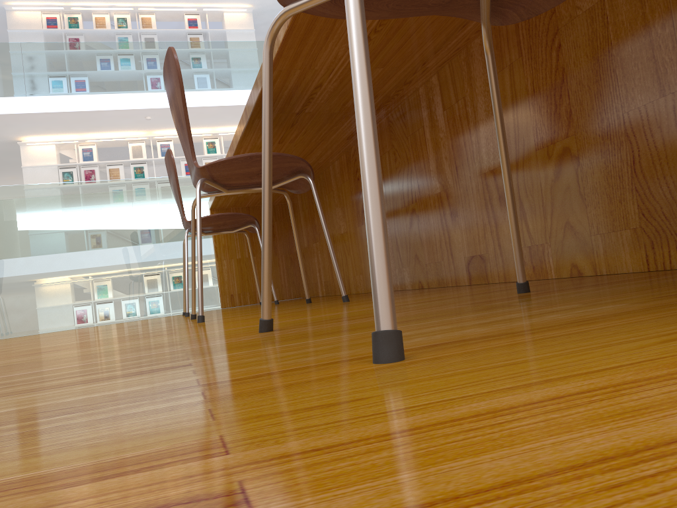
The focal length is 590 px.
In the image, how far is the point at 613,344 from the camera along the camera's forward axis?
0.27 m

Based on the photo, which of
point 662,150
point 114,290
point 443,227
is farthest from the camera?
point 114,290

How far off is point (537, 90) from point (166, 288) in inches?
98.4

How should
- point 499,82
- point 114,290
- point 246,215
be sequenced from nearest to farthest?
point 499,82
point 246,215
point 114,290

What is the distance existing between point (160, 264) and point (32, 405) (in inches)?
118

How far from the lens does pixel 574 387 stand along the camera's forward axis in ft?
0.64

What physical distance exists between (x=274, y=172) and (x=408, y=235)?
0.50 meters

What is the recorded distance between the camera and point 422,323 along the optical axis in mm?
530

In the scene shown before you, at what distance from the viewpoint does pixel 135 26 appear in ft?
37.2

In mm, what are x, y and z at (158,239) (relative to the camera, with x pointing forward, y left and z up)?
(3214, 988, 82)

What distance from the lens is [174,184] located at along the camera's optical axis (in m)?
2.43

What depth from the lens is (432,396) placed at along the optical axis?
21cm

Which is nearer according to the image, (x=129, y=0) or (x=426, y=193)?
(x=426, y=193)

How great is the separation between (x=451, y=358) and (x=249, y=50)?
8.86 metres

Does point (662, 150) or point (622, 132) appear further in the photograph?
point (622, 132)

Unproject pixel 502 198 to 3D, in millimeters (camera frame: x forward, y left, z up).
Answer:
(1305, -364, 124)

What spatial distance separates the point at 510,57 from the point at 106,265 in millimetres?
2511

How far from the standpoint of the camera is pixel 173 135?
9.03 metres

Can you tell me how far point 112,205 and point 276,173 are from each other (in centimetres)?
191

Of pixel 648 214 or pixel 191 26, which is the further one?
pixel 191 26

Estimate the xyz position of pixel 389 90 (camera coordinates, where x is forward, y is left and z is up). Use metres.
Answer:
(1.62, -0.14, 0.45)

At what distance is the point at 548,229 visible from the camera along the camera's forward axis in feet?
3.82

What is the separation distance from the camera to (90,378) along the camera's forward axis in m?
0.43
